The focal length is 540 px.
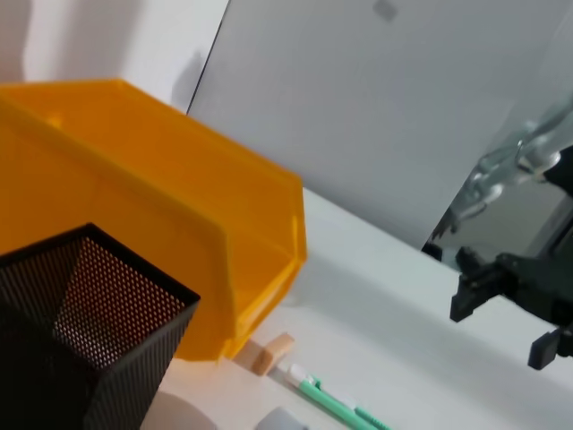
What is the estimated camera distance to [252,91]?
0.769m

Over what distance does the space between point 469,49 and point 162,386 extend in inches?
21.69

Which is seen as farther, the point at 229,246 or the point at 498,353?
the point at 498,353

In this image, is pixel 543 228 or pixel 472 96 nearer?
pixel 472 96

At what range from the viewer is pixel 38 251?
25.0 centimetres

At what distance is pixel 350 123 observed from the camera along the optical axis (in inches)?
29.35

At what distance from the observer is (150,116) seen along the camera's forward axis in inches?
17.85

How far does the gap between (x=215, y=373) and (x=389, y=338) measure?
0.643 ft

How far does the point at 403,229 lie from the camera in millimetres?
778

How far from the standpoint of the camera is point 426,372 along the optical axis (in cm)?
48.5

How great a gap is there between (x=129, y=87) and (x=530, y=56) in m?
0.486

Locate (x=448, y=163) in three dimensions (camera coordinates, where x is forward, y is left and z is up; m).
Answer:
(0.732, -0.225, 0.072)

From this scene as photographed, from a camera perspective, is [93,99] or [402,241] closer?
[93,99]

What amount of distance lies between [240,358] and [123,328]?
0.448ft

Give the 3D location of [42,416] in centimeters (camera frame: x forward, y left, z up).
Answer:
(22.2, 9.6, -8.0)

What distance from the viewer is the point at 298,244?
43.9 cm

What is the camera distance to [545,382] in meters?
0.557
